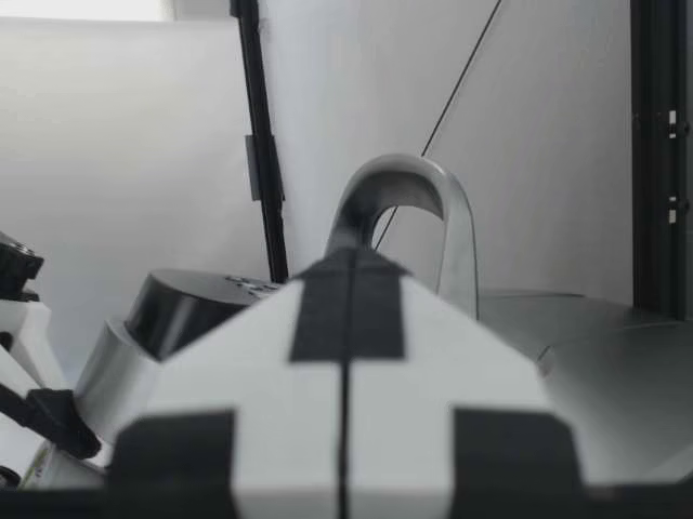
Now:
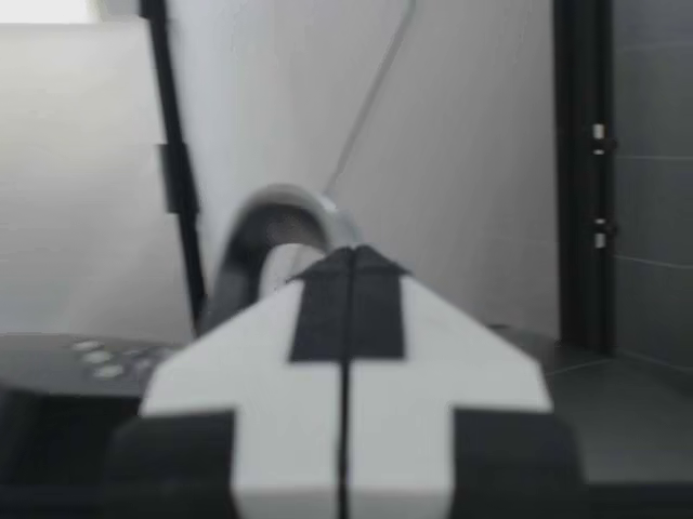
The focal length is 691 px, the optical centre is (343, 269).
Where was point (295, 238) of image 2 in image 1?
[408, 201]
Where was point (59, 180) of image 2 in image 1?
[156, 167]
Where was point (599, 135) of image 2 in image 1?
[672, 120]
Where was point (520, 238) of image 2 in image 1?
[595, 217]
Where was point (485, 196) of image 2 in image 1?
[563, 179]
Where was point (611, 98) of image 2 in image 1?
[686, 87]
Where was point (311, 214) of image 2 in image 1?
[425, 178]
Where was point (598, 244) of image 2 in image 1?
[671, 220]
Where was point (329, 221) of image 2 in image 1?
[443, 183]
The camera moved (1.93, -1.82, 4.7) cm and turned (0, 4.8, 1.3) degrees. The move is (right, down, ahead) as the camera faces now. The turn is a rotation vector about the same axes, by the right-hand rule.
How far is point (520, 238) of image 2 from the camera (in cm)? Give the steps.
Same point in image 1: (595, 217)
Lens distortion: small
Without the rotation = (595, 217) rotated by (0, -4.8, -1.3) degrees = (530, 213)
Parallax in y = 213 - 238 = -25 px
Pixels from centre = 213 - 269 = -56 px
Depth = (focal length * move down - pixels from centre * move ahead) / parallax = (691 * (-1.82) - (-56) * 4.7) / (-25) = (-1257.62 - (-263.2)) / (-25) = -994.42 / (-25) = 39.8 cm
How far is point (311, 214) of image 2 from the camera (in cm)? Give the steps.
Same point in image 1: (425, 178)
Lens distortion: small
Without the rotation = (425, 178) rotated by (0, -4.8, -1.3) degrees = (365, 177)
Parallax in x = 365 - 311 = 54 px
Pixels from centre = 365 - 343 = 22 px
Depth = (focal length * move right - pixels from centre * move ahead) / parallax = (691 * 1.93 - 22 * 4.7) / 54 = (1333.63 - 103.4) / 54 = 1230.23 / 54 = 22.8 cm
